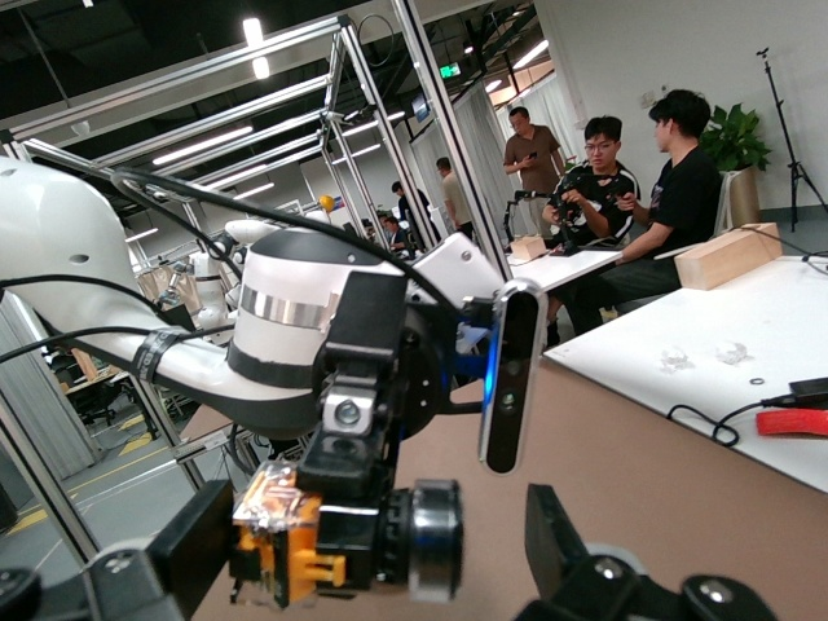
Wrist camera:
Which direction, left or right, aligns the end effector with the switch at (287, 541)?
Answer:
left
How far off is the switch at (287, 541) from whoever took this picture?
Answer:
Around 5.6 inches.
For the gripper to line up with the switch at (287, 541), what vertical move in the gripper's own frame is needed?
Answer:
Around 0.1 inches down, I think.
